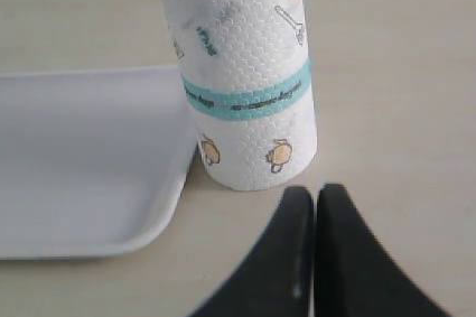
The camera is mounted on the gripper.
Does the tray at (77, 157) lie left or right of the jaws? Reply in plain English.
Aligning the TCP with the tray at (77, 157) requires a shift to the left.

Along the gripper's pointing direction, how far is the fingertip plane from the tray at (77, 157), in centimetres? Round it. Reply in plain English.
Looking down the gripper's axis, the fingertips are behind the tray at (77, 157) by 26cm.

